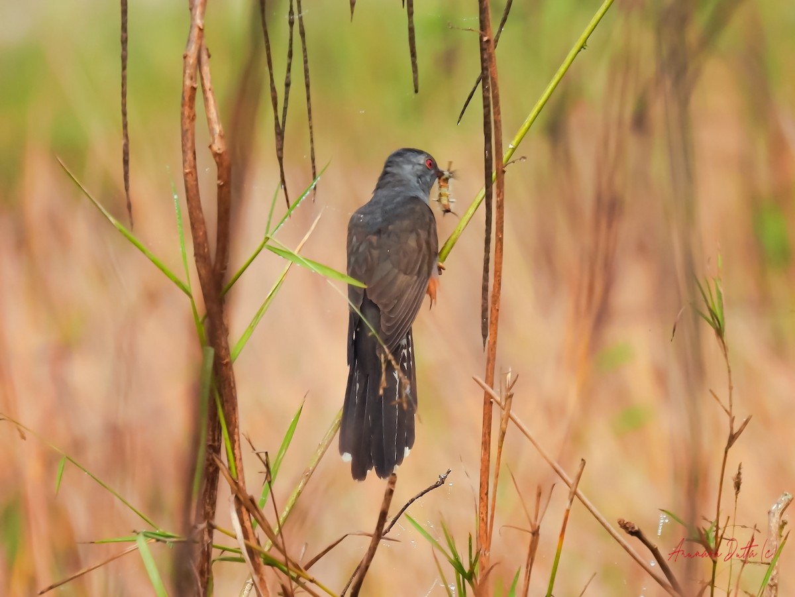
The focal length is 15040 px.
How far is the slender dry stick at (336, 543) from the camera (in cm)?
965.4
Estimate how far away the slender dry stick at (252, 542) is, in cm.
819.2
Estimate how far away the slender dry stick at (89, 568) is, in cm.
916.0
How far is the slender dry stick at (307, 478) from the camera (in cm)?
973.5
